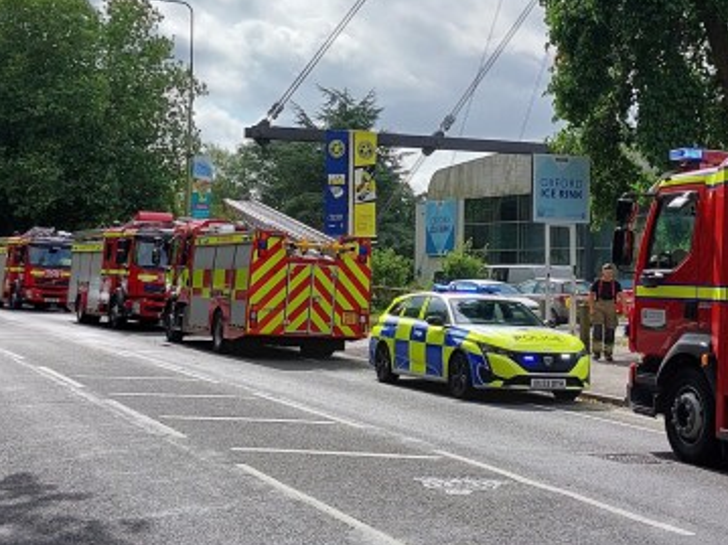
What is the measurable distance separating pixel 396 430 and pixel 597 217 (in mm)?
14069

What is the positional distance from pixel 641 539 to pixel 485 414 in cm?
744

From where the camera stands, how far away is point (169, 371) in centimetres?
2038

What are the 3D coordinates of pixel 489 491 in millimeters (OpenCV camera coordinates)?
(1004, 1747, 9589)

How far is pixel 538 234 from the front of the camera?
5384 cm

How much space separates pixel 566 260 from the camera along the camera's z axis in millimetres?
53837

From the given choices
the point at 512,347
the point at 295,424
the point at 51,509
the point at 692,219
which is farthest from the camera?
the point at 512,347

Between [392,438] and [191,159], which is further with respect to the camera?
[191,159]

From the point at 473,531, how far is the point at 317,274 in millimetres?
16124

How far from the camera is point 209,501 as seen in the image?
29.8 feet

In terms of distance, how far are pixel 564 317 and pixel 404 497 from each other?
2034cm

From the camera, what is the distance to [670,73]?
21477mm

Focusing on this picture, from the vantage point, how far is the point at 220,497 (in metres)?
9.24

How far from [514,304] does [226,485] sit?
8.89m

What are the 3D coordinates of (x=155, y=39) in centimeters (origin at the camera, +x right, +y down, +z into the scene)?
(-1132, -1268, 6600)

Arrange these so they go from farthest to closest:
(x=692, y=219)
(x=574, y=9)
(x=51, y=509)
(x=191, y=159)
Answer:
(x=191, y=159) > (x=574, y=9) > (x=692, y=219) > (x=51, y=509)

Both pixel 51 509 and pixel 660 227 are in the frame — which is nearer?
pixel 51 509

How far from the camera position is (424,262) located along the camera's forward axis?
196 feet

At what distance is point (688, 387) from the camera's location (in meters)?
11.4

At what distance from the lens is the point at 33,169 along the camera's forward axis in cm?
5734

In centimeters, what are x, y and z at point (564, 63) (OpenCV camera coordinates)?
(381, -397, 2255)

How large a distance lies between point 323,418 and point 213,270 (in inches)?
474
